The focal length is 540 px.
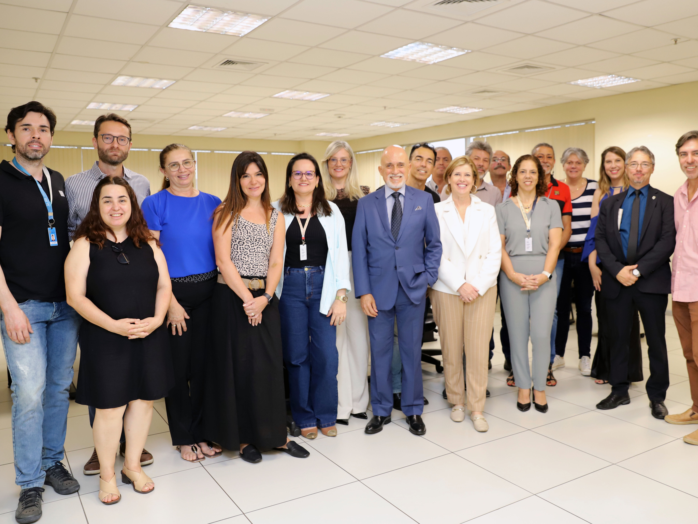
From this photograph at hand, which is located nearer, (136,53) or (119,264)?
(119,264)

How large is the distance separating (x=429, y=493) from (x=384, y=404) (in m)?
0.92

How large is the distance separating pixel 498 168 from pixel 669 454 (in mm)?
2982

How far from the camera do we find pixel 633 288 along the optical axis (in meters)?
3.80

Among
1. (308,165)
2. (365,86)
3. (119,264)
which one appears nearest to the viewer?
(119,264)

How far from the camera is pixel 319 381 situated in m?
3.54

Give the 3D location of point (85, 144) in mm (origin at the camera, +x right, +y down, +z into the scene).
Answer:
(-6058, -2687, 12466)

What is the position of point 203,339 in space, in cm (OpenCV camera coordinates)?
(-87, 46, 323)

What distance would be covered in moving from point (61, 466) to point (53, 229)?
1.29 metres

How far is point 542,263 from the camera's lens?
151 inches

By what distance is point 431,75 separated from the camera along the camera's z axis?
7.35 metres

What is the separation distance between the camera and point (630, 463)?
3.10 m

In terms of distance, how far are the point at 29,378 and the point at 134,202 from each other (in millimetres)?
995

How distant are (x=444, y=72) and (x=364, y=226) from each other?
14.5ft

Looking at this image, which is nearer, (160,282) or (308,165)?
(160,282)

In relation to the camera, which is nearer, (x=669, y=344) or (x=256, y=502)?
(x=256, y=502)

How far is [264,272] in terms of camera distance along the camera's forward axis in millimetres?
3194

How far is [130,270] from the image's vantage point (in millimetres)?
2706

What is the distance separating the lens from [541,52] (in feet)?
20.2

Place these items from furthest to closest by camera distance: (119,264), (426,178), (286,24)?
1. (286,24)
2. (426,178)
3. (119,264)

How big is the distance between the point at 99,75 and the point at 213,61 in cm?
165

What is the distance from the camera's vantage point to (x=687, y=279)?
3408 millimetres

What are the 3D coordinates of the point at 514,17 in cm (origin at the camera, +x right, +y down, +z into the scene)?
(154, -226, 502)
